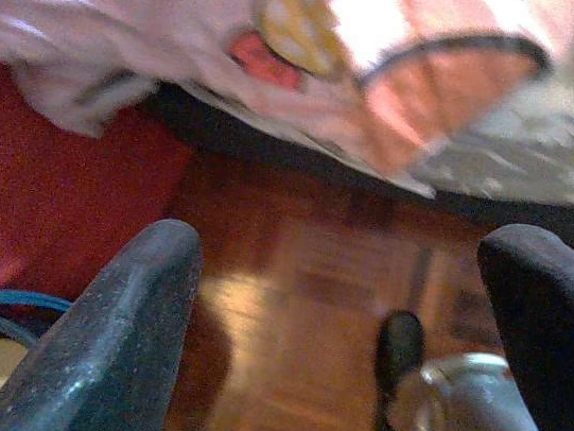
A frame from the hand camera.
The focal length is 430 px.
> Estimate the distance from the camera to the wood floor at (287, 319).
67.2cm
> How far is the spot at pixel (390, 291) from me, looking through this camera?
66.9cm
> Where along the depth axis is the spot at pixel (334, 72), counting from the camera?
29.9cm
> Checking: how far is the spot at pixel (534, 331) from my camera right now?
7.7cm
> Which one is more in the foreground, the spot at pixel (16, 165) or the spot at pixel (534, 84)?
The spot at pixel (534, 84)
